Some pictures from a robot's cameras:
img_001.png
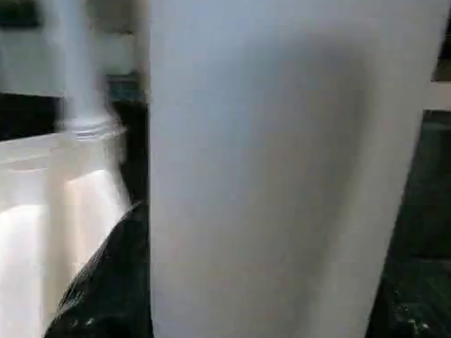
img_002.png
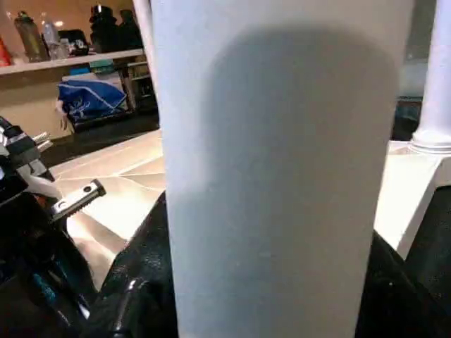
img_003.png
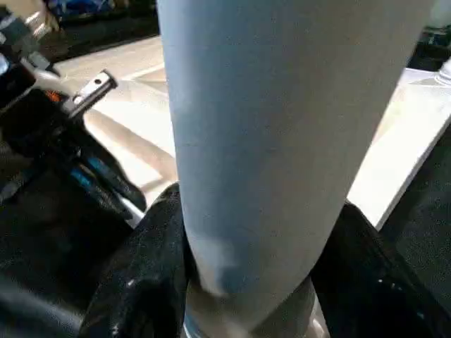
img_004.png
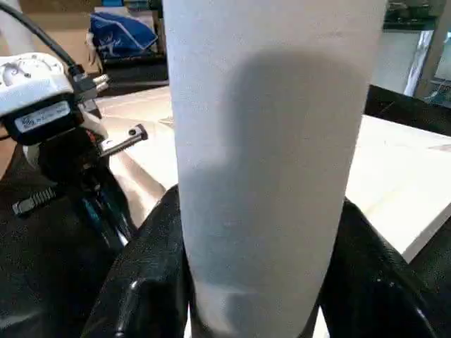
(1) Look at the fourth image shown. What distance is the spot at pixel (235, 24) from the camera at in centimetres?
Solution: 4.3 cm
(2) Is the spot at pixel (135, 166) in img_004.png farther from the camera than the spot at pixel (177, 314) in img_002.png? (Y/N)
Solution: Y
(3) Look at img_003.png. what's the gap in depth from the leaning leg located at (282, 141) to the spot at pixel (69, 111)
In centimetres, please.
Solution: 13.9 cm
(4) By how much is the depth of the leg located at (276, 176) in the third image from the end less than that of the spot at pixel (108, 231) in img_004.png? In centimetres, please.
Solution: 17.6 cm
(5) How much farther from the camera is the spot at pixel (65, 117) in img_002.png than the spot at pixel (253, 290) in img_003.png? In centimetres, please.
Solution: 122.8 cm
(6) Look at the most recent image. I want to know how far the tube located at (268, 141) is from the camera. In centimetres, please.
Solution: 4.9 cm
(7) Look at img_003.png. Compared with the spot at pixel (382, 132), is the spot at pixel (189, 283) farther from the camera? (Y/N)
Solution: N
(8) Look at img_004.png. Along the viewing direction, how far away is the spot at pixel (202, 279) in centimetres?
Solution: 6.7 cm
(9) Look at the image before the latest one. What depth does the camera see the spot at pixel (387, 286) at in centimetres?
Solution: 5.8 cm
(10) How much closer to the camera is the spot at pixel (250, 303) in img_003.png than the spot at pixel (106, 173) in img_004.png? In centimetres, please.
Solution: 16.2 cm
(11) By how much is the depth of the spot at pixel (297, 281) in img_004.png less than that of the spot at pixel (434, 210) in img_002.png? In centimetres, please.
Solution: 21.2 cm
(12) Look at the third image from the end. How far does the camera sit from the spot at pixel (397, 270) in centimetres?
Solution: 6.8 cm
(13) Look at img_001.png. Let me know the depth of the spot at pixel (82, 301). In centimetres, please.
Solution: 5.8 cm
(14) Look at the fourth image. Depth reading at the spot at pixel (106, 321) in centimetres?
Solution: 5.0 cm
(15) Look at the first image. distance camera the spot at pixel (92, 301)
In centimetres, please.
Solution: 5.9 cm
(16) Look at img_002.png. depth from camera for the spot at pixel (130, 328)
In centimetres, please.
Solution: 5.6 cm
